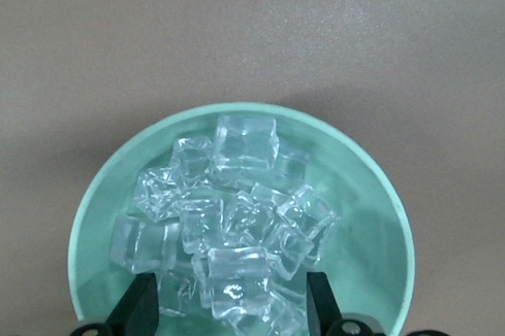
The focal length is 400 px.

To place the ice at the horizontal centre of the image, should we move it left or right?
Right
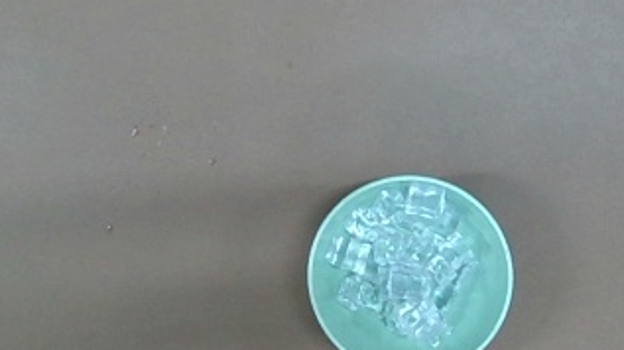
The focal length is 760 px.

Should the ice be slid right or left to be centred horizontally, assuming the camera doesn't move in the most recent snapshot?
Left
